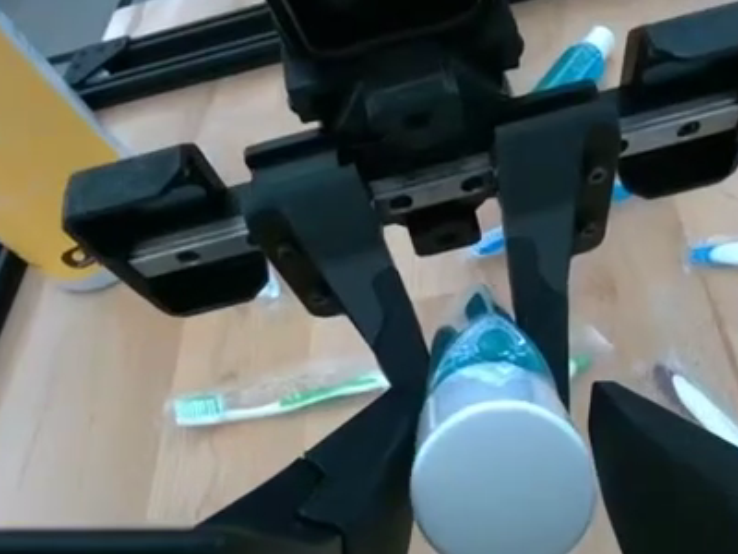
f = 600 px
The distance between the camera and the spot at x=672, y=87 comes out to 0.15 m.
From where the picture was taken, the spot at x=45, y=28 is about 2.82 m away.
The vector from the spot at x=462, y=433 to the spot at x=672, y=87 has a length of 0.12 m.
